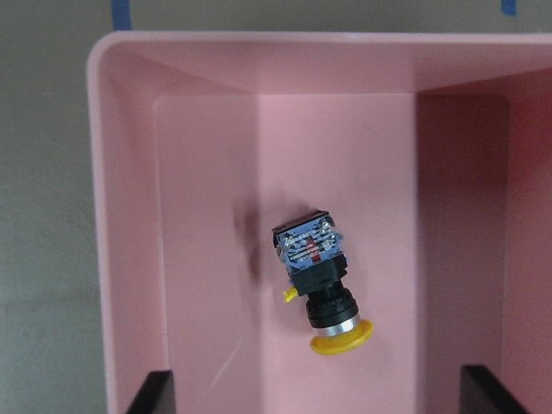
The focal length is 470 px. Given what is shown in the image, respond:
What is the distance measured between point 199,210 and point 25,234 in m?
0.101

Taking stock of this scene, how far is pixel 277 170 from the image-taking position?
0.282 m

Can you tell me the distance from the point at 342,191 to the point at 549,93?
12.8 centimetres

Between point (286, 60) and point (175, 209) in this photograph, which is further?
point (175, 209)

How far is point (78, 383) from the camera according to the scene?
282 mm

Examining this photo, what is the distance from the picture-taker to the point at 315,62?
198mm

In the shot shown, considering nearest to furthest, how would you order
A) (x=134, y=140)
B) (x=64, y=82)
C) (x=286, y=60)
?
(x=286, y=60), (x=134, y=140), (x=64, y=82)

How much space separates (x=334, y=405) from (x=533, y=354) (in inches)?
4.98

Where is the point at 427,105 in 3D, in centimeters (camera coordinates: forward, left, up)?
(29.0, -9.3, 6.3)

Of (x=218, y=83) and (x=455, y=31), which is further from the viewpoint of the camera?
(x=455, y=31)

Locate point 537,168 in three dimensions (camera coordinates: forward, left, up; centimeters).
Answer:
(27.7, -15.5, 2.3)

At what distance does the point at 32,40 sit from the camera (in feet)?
0.861

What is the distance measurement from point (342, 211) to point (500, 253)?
0.110 meters

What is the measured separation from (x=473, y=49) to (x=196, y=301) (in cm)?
19.8

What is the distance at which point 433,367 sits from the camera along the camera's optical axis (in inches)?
12.04

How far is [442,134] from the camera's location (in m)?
0.293

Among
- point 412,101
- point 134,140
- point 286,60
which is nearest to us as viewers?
point 286,60

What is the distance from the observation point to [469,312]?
1.001 feet

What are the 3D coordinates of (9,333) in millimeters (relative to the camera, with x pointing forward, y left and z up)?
(275, 156, -74)

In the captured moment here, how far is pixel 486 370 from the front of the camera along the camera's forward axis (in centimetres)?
13.9

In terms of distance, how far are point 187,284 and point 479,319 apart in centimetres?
19.0

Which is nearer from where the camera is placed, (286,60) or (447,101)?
(286,60)

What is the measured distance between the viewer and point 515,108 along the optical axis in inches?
11.51
